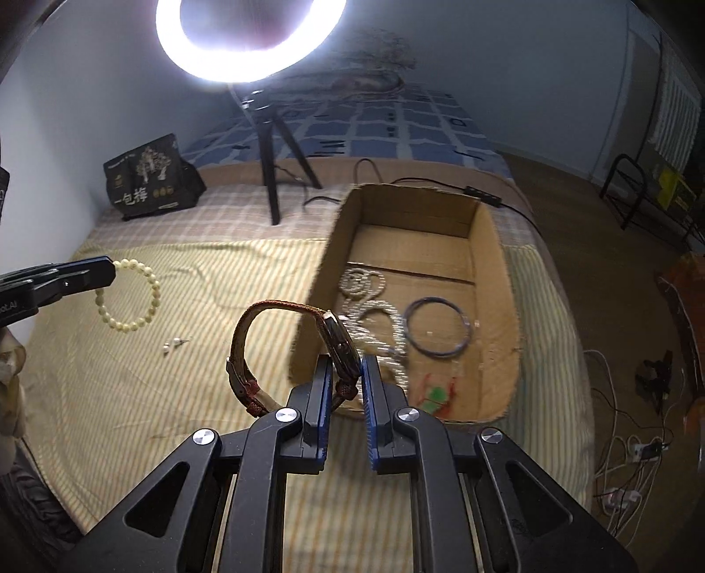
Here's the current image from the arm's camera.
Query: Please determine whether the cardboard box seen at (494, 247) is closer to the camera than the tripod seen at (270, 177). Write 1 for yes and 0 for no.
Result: 1
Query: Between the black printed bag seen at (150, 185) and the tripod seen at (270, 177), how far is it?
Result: around 11.0 inches
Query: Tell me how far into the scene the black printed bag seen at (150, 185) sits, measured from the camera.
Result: around 15.8 inches
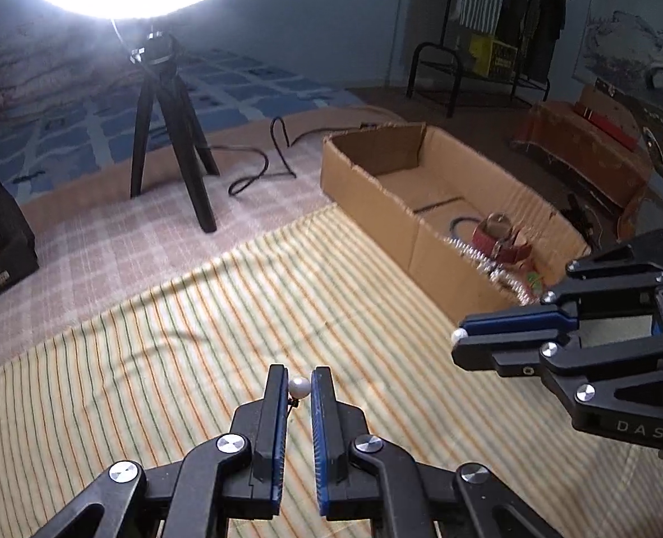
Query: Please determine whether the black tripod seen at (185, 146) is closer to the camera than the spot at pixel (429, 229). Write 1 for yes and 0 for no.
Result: 0
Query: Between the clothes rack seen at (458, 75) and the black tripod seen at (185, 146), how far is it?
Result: around 68.4 inches
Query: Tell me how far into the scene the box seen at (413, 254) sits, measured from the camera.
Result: around 11.2 inches
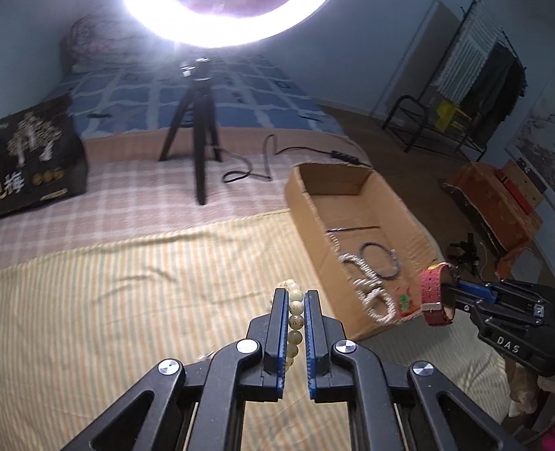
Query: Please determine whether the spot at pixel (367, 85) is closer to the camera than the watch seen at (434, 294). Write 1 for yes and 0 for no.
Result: 0
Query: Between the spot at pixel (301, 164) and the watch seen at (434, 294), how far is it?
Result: around 10.6 inches
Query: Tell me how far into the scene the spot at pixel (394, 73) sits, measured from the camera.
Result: around 65.5 inches
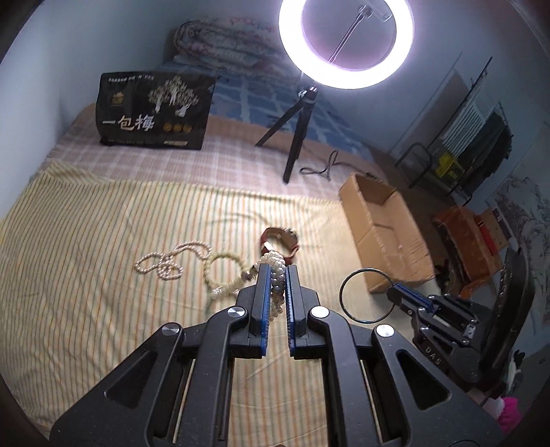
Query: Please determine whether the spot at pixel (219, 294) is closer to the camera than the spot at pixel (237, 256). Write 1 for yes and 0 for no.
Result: 1
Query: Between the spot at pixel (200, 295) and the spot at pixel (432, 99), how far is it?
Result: around 96.6 inches
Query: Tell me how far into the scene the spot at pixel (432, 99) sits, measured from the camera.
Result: around 57.4 inches
